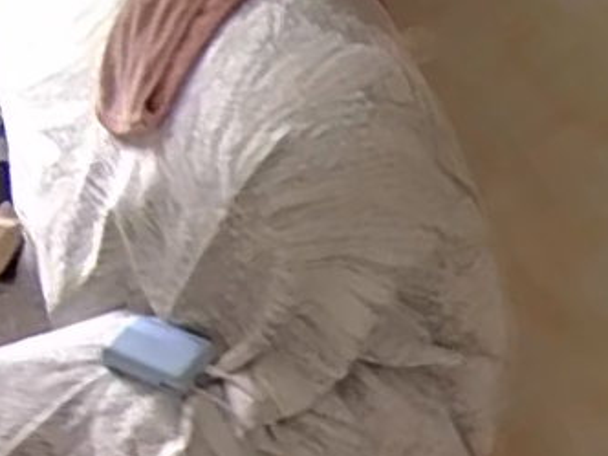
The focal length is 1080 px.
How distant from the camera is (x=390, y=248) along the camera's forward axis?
1108 millimetres

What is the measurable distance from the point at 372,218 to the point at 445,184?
10.4 cm

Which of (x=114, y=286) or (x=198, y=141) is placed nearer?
(x=198, y=141)

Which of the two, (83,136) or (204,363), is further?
(83,136)

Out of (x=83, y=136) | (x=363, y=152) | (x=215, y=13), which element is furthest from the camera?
(x=83, y=136)

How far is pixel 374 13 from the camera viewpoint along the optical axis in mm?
1268

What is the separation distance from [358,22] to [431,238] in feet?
0.911

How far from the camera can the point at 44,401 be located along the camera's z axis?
1158 mm

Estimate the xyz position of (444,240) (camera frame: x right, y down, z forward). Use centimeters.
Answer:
(14.5, 1.3, 112.2)

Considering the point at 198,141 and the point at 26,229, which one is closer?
the point at 198,141

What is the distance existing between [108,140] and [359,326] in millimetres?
426

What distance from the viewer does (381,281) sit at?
1.125 m

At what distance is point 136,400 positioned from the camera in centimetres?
116.3

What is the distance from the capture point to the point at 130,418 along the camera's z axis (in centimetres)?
114.3

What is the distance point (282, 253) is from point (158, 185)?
21.4 cm

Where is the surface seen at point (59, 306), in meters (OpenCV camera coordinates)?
(-0.300, 0.097, 1.333)

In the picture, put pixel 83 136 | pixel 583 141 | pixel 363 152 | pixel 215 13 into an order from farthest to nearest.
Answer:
pixel 583 141
pixel 83 136
pixel 215 13
pixel 363 152

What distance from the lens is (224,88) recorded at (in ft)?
3.886

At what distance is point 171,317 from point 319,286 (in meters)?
0.204

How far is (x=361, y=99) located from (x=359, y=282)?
191mm

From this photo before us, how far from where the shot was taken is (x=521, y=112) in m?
2.409

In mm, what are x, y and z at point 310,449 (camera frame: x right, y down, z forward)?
(7, 232, 1145)

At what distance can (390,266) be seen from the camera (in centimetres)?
111.6
